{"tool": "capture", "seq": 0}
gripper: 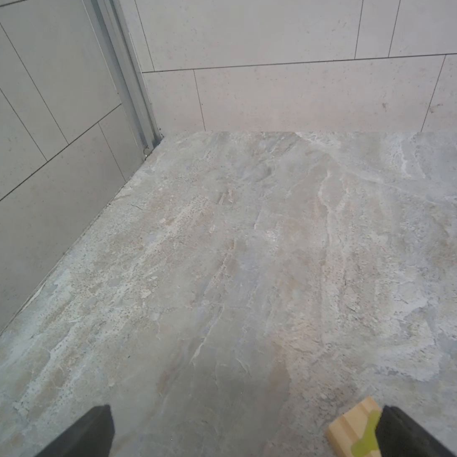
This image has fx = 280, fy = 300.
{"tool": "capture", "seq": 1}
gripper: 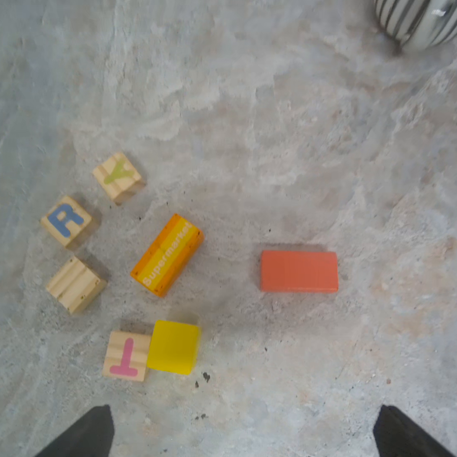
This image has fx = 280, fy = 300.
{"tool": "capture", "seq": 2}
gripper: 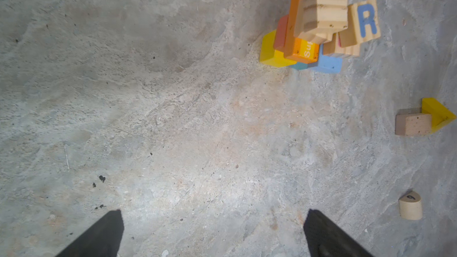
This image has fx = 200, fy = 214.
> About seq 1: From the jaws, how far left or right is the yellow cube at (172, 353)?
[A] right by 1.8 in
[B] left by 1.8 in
[B]
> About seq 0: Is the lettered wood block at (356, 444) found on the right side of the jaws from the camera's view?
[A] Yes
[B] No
[A]
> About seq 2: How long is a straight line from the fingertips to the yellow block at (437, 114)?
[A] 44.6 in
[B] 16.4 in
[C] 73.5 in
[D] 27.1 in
[B]
